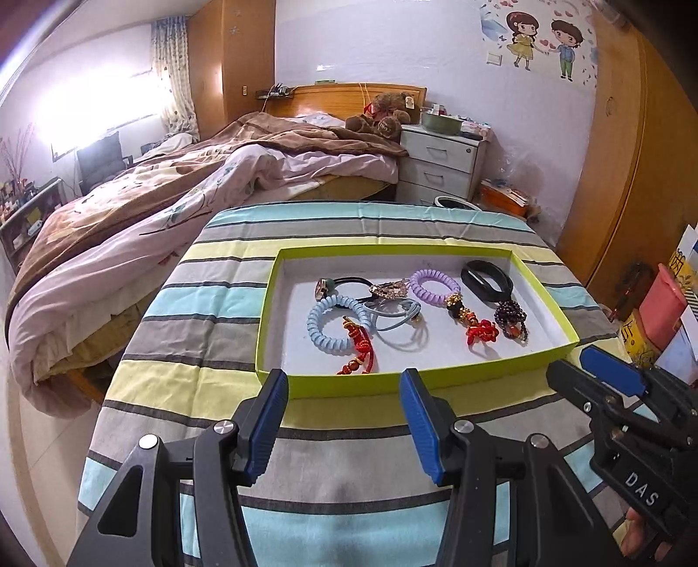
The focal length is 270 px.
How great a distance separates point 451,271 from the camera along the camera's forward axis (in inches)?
11.62

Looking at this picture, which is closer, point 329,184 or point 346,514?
point 346,514

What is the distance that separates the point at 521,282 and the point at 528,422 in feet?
0.57

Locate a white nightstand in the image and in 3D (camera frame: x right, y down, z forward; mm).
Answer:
[441,164], at (462, -687, 1116)

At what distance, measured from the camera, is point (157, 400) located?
16.3cm

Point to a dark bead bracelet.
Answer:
[511,316]

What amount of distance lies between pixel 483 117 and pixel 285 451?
1.81m

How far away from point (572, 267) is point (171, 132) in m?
3.25

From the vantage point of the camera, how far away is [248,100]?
1737 millimetres

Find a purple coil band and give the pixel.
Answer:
[435,286]

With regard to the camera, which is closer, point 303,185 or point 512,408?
point 512,408

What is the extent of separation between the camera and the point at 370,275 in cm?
28.5

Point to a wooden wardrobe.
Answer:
(633, 175)

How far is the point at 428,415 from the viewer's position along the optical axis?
0.08 m

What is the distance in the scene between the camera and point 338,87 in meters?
1.49

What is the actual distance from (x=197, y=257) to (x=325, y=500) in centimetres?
31.4

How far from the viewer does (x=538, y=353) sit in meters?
0.17

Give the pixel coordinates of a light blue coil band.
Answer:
(333, 322)

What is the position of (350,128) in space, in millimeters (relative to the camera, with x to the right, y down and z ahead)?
(26, -970, 1240)

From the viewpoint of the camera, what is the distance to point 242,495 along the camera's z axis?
5.03 inches

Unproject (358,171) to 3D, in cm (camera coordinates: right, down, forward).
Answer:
(5.3, -56.0, 102.4)

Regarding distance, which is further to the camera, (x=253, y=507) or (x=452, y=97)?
(x=452, y=97)

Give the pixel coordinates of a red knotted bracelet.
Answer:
(360, 349)
